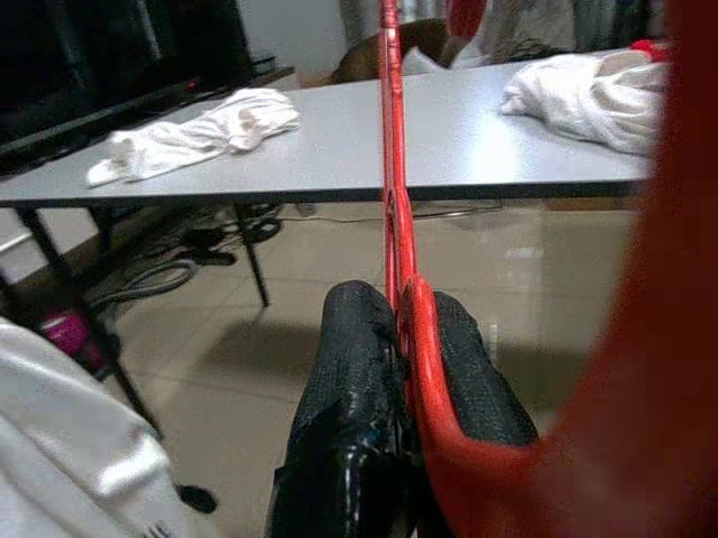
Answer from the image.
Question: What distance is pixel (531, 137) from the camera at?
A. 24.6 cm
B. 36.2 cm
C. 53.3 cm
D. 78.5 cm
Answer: C.

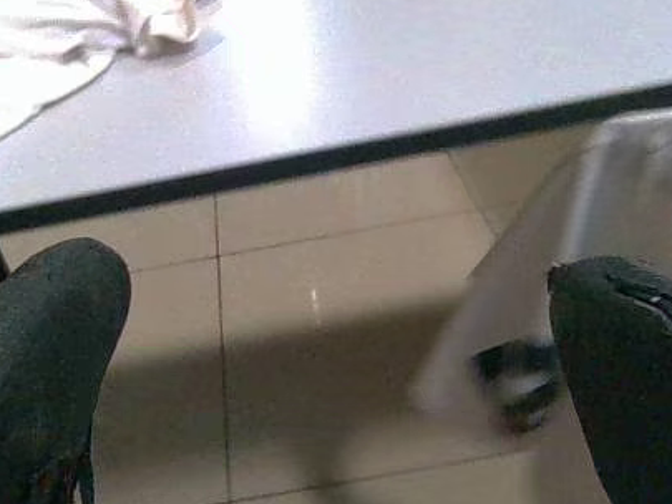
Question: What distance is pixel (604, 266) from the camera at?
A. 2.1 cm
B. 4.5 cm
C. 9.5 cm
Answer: C.

